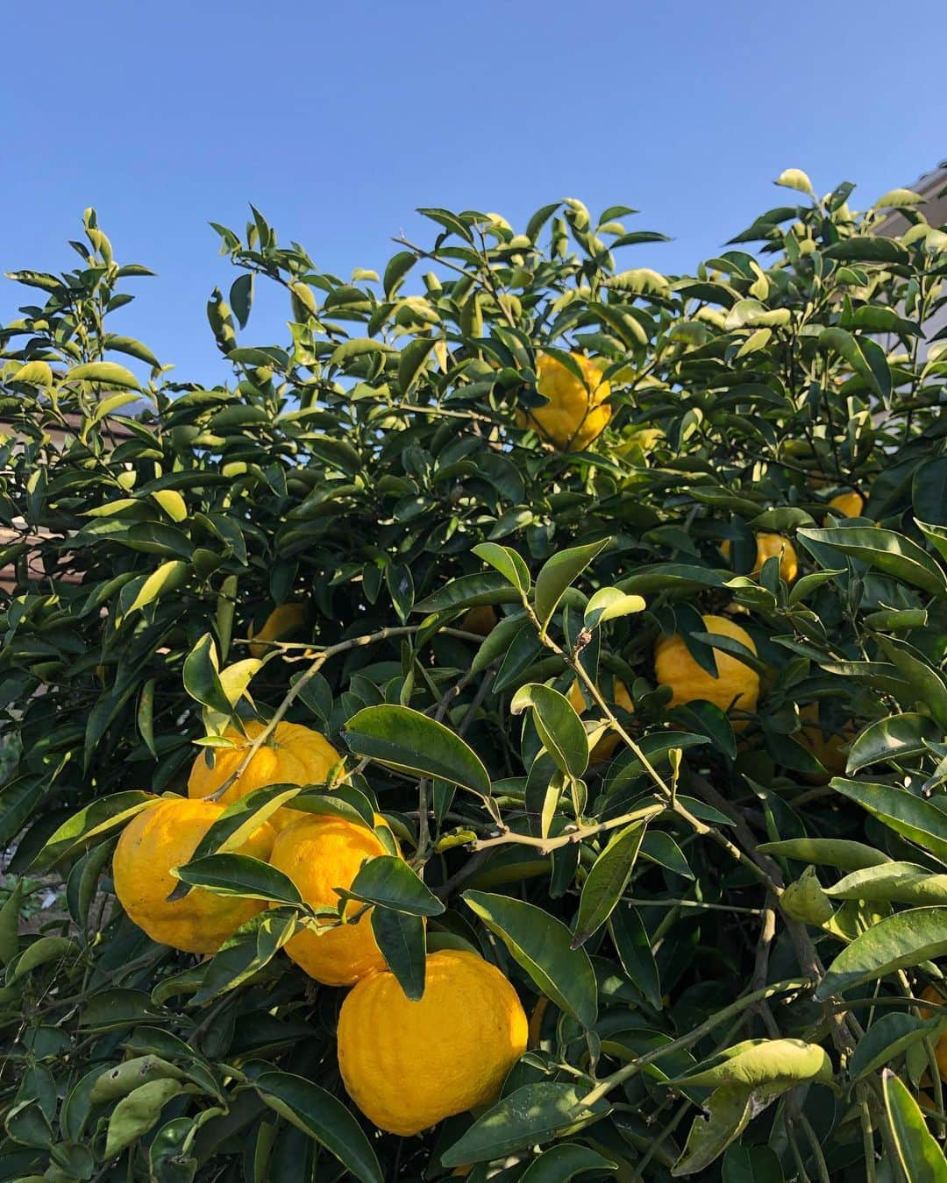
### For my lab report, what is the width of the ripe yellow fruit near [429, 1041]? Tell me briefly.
The estimated width of the ripe yellow fruit near [429, 1041] is 98 millimeters.

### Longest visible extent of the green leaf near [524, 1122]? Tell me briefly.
The length of the green leaf near [524, 1122] is about 76 millimeters.

